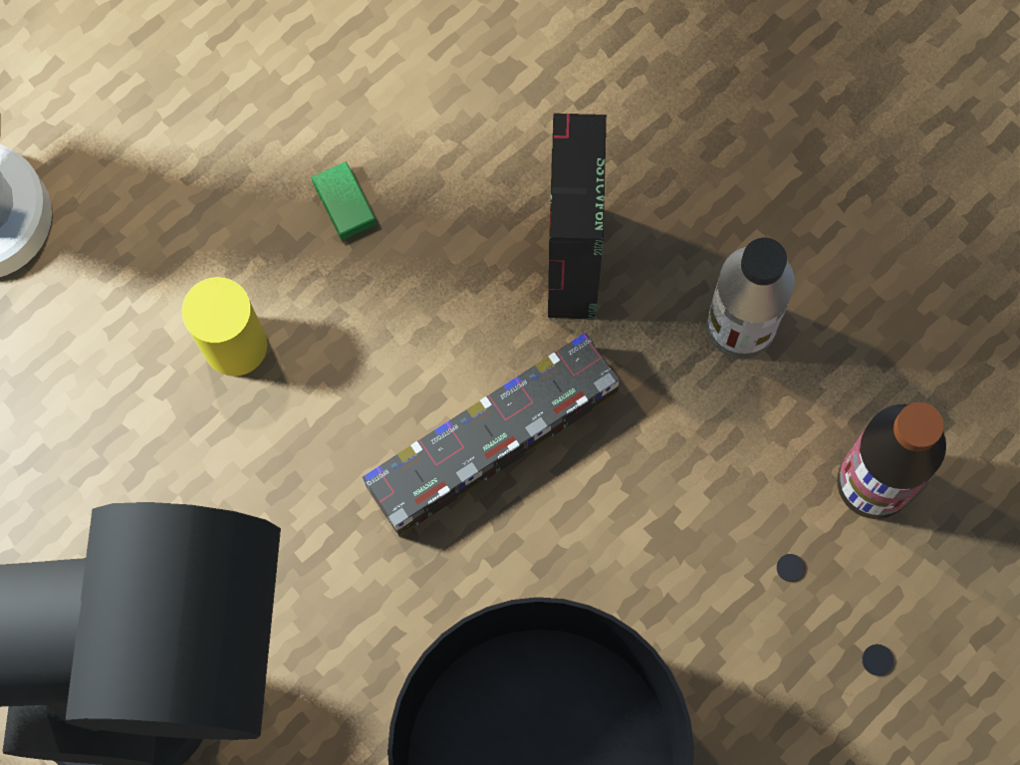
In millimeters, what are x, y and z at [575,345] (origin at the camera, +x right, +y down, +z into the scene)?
(48, -27, 1380)

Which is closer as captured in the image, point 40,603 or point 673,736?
point 40,603

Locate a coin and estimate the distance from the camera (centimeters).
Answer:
(790, 567), 137.1 centimeters

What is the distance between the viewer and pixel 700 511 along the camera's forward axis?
4.543 feet

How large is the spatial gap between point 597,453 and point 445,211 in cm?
22.3

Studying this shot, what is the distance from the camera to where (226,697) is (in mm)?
908

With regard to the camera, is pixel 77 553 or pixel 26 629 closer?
pixel 26 629

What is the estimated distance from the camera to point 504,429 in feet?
4.472

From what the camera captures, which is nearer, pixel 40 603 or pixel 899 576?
pixel 40 603

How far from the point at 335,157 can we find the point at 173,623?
0.632 meters

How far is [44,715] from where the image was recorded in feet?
3.877

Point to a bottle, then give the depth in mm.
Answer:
[750,299], 1301 mm

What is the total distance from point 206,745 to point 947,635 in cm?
53.8

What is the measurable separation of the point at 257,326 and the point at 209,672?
50.5cm

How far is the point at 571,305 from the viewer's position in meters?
1.394

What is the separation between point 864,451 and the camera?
1276 mm

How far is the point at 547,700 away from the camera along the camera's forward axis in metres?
1.345

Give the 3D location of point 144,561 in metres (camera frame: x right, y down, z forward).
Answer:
(-0.177, 0.087, 0.911)

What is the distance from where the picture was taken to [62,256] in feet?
4.742
